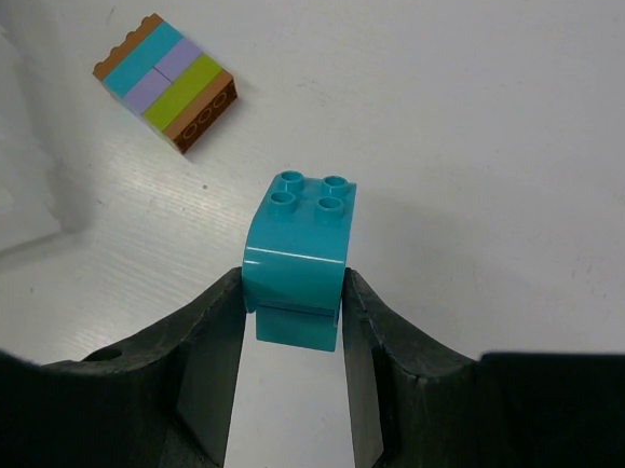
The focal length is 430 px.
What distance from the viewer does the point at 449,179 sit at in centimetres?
32.4

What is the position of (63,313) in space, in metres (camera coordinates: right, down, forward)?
(-0.175, 0.056, 0.295)

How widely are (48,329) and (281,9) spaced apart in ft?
0.98

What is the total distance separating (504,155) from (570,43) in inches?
4.58

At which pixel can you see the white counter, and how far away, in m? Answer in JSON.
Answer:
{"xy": [473, 133], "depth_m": 0.330}

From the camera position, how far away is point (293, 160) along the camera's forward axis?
1.048 ft

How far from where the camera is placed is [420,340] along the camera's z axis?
0.288 feet

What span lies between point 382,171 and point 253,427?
8.09 inches

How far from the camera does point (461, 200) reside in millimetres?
322

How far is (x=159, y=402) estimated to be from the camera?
0.215ft

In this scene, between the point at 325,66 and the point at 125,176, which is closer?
the point at 125,176

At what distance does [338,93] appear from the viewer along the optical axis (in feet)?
1.08

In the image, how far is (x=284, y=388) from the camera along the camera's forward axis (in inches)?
11.66

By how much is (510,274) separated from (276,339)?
0.23m

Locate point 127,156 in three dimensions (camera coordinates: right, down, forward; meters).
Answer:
(-0.138, -0.058, 0.313)

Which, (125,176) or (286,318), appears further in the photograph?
(125,176)

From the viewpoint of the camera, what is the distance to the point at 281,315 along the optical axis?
14.7 cm

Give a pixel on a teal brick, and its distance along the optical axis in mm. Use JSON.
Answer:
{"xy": [300, 242], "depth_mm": 140}

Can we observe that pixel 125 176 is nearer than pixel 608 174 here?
Yes
